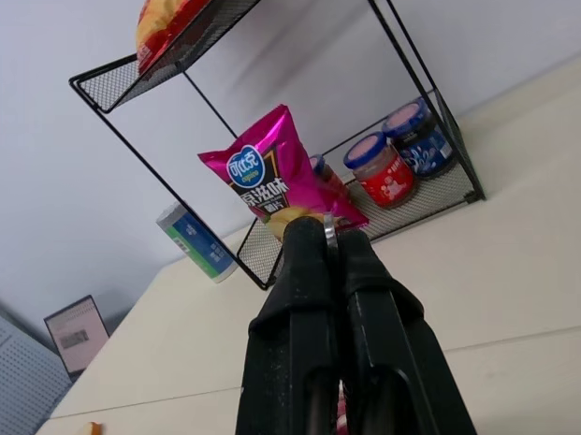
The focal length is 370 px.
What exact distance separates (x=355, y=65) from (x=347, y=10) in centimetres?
7.4

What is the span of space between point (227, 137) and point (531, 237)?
0.508 metres

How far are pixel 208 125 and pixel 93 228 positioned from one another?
0.491 m

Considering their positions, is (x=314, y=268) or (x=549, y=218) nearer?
(x=314, y=268)

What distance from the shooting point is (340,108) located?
581mm

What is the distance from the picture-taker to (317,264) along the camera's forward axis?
7.7 centimetres

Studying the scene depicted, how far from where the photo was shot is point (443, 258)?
33.2 cm

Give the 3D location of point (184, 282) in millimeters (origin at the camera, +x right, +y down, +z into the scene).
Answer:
(-216, 133, 752)

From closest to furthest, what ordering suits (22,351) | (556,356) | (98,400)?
(556,356)
(98,400)
(22,351)

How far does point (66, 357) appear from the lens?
1153 mm

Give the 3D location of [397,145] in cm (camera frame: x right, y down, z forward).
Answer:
(12.8, -8.6, 43.8)

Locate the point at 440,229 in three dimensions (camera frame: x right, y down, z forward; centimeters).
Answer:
(15.0, 1.2, 36.7)

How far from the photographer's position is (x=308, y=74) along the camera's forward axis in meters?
0.566

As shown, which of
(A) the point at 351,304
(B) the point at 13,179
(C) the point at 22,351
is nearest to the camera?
(A) the point at 351,304

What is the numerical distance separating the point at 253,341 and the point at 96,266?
111.3 centimetres

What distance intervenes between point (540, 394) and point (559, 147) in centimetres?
24.9

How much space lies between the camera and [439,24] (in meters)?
0.480

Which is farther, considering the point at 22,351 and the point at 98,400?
the point at 22,351

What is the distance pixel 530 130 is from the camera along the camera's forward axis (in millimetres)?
394

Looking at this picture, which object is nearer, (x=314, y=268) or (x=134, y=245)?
(x=314, y=268)

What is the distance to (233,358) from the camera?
42.7 centimetres

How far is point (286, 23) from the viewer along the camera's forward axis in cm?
53.5

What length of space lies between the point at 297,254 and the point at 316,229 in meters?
0.014
